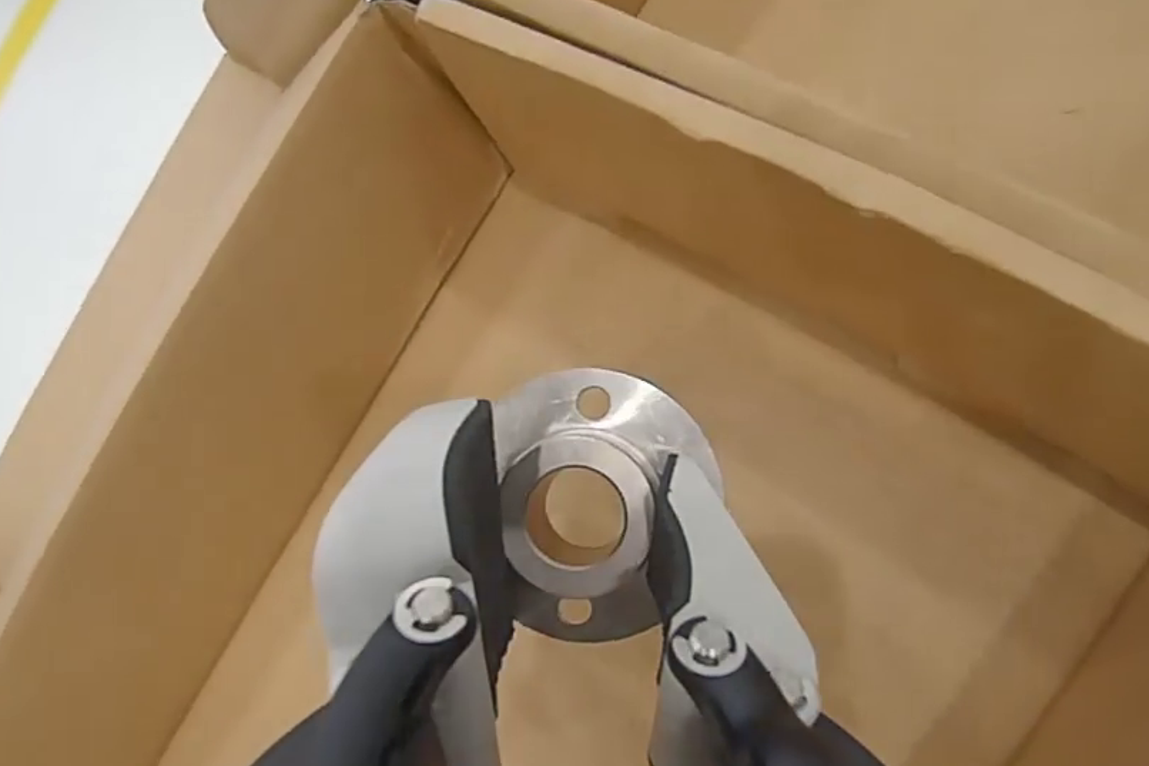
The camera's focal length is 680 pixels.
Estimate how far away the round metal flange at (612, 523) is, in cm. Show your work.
Physical size ≈ 5.2 cm
Opposite edges: (601, 370), (621, 638)
Apparent size = √((621 - 601)² + (638 - 370)²) = 269 px
Distance = focal length · physical size / apparent size = 680 · 5.2 / 269 = 13.1 cm
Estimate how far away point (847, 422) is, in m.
0.177
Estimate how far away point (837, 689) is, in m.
0.172
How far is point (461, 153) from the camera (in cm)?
19.7
